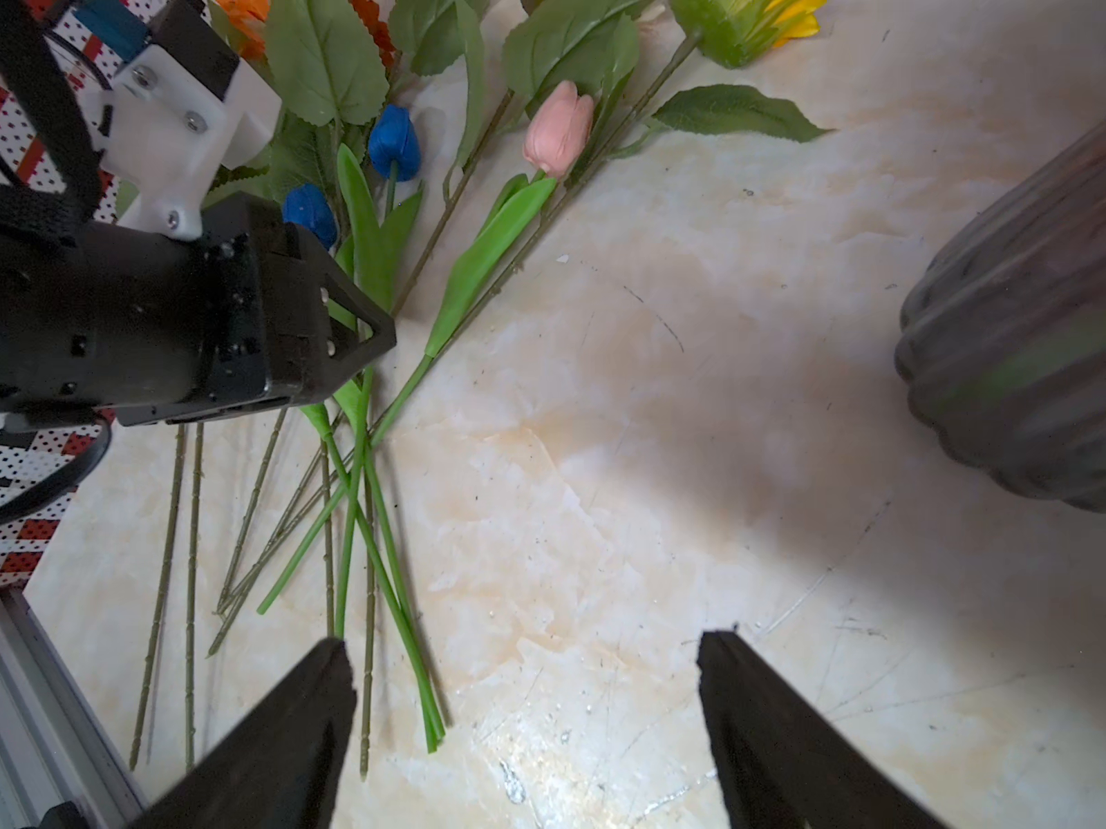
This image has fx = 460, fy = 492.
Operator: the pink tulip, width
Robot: Approximately 32 millimeters.
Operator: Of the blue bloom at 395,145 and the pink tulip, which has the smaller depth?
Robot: The pink tulip.
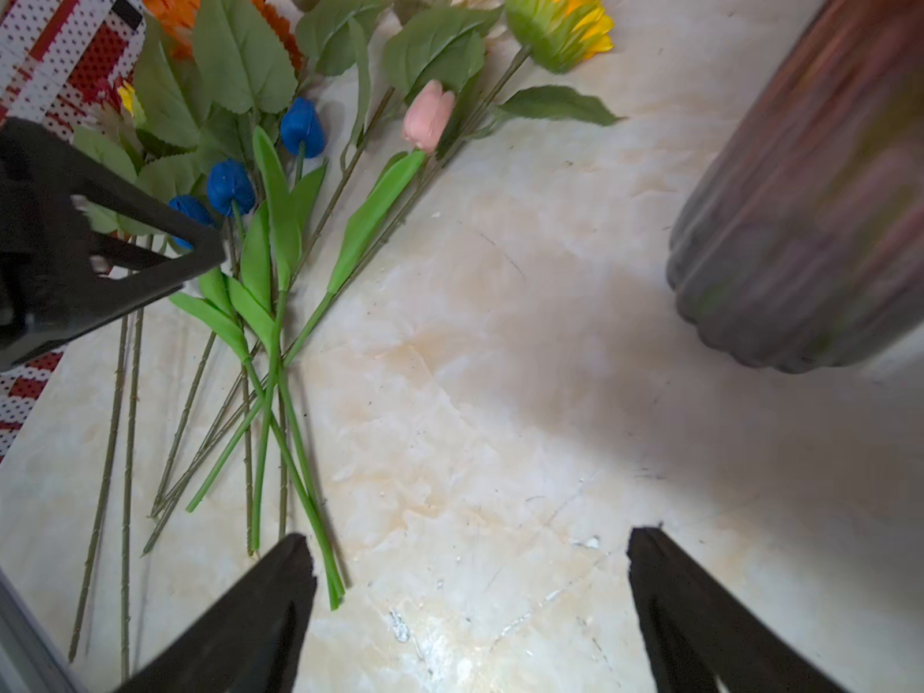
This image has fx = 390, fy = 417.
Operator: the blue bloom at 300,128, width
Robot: Approximately 34 millimeters.
